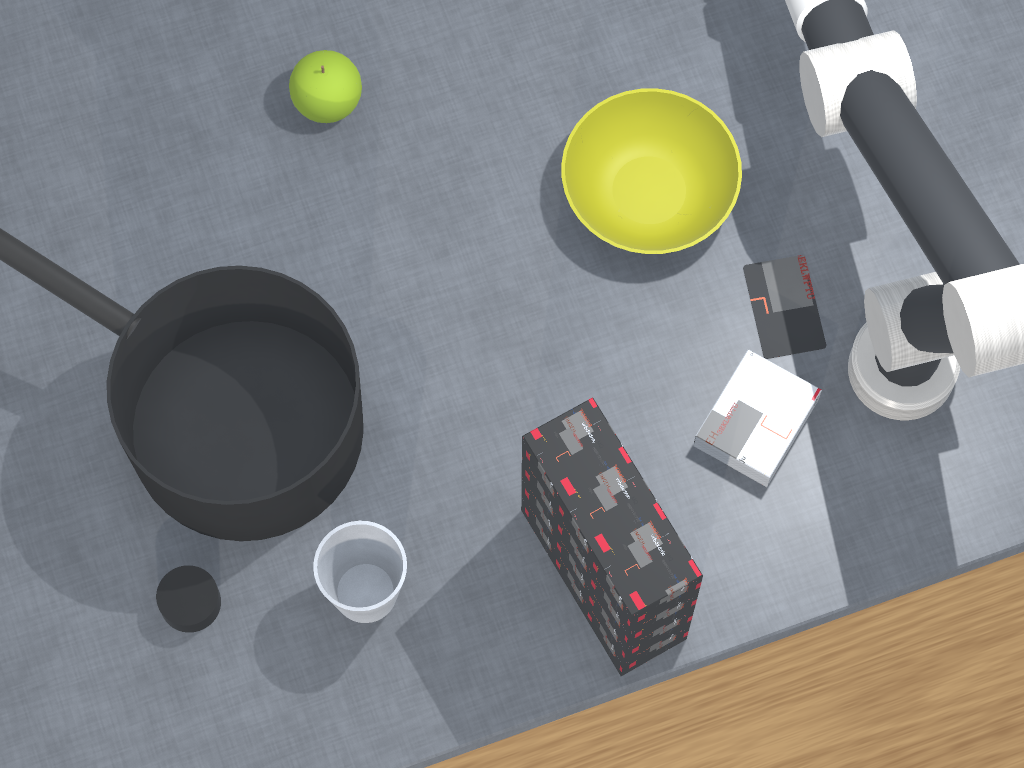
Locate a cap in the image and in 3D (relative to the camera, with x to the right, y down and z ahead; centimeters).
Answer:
(188, 598), at (-26.0, 17.2, 212.9)

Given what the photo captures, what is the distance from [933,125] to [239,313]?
2.032 feet

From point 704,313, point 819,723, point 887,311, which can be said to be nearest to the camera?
point 887,311

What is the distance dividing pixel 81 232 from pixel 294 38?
0.835 ft

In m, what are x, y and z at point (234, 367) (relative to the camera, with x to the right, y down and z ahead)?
(-0.232, -0.014, 2.214)

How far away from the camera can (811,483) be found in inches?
86.04

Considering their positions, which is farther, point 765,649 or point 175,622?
point 765,649

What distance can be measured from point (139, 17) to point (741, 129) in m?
0.536

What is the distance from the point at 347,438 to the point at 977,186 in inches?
23.54

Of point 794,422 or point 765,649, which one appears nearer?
point 794,422

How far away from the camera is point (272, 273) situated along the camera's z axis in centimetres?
212.3

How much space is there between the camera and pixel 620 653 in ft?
6.808

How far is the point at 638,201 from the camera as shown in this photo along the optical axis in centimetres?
226.4

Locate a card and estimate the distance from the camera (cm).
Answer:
(784,307), 223.5 cm

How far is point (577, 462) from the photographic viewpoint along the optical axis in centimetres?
198.3

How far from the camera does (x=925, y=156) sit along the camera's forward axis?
1962mm

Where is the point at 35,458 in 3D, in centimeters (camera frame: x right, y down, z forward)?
(-39.4, 6.2, 219.2)

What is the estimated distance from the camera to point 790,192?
227.1 centimetres

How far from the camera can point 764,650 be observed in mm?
3088
